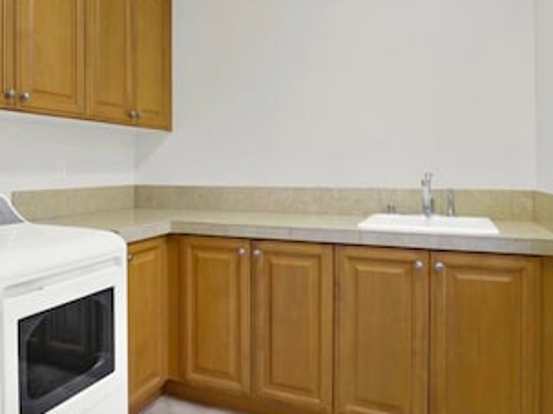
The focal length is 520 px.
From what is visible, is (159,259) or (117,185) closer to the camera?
(159,259)

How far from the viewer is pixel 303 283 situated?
243 cm

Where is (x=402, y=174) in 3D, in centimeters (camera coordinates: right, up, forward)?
(62, 18, 286)

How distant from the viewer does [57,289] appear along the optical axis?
1567 millimetres

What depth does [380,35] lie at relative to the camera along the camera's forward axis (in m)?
2.84

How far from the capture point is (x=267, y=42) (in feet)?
9.92

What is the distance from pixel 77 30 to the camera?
230 cm

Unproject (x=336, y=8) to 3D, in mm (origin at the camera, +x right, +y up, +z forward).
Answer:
(311, 1093, 2897)

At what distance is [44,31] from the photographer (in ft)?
6.85

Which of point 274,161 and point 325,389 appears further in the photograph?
point 274,161

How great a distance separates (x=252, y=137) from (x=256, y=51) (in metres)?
0.50

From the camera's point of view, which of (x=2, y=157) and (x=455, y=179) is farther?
(x=455, y=179)

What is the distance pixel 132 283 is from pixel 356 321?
3.24ft

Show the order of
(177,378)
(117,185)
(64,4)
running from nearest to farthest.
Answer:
(64,4) < (177,378) < (117,185)

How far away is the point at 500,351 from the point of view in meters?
2.23

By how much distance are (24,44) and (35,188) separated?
79 cm

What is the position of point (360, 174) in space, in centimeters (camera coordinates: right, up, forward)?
(42, 18, 292)

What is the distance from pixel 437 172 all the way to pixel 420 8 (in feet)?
2.75

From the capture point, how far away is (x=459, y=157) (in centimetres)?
277

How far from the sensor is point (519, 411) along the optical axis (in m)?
2.23

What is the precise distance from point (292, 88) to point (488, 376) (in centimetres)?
168

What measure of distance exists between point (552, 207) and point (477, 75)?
0.79 metres

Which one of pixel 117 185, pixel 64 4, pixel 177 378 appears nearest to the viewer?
pixel 64 4
